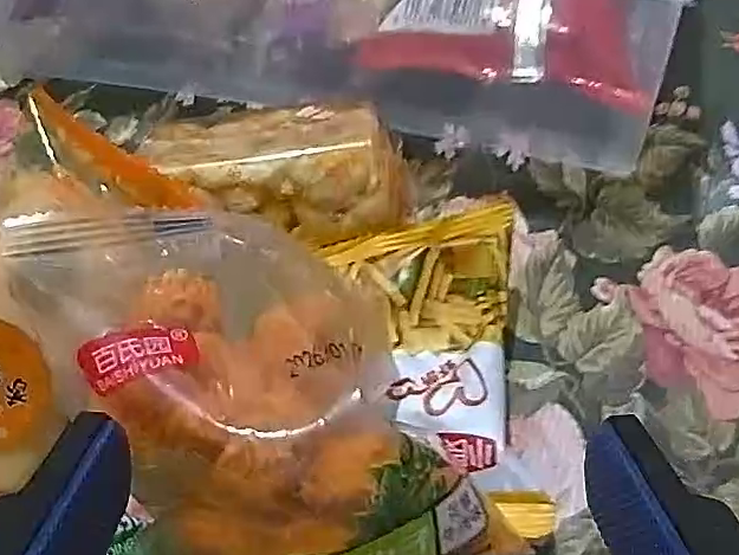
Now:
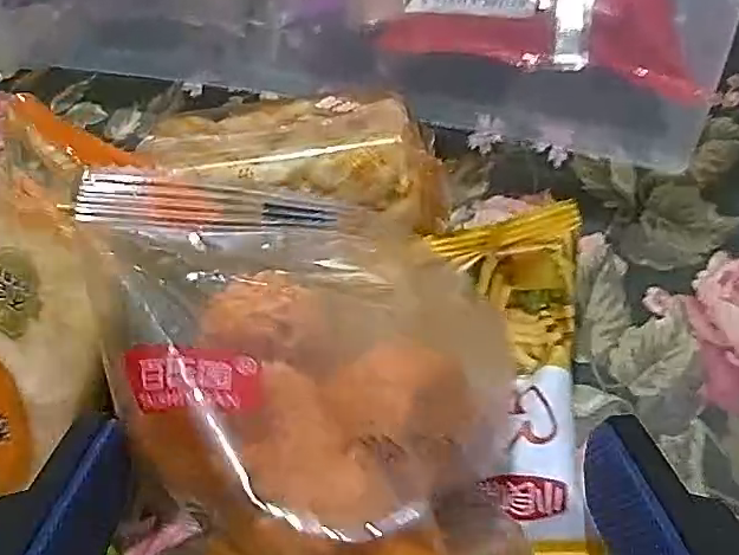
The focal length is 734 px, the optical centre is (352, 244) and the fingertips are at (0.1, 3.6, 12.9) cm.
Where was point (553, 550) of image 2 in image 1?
[500, 502]
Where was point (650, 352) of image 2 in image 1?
[595, 334]
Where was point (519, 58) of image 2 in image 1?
[481, 72]
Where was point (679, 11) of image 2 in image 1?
[633, 29]
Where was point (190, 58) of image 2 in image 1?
[182, 71]
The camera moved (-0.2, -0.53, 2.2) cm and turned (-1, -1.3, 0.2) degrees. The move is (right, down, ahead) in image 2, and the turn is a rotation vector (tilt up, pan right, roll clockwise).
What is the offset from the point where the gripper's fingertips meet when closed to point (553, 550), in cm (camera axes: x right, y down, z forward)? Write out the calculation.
Same point in image 1: (500, 502)
Lens distortion: too large to triangulate
Estimated depth: about 12.2 cm
Right of the camera: about 3.7 cm
Down from the camera: about 5.6 cm
Offset = (right, down, depth) - fingertips = (3.7, 5.6, 12.2) - (0.1, 3.6, 12.9) = (3.6, 2.0, -0.7) cm
Between the fingers? maybe
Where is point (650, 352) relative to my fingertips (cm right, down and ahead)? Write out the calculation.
Same point in image 1: (595, 334)
Lens distortion: too large to triangulate
Estimated depth: about 16.4 cm
Right of the camera: about 7.1 cm
Down from the camera: about 2.6 cm
Offset = (right, down, depth) - fingertips = (7.1, 2.6, 16.4) - (0.1, 3.6, 12.9) = (7.0, -1.0, 3.5) cm
Between the fingers? no
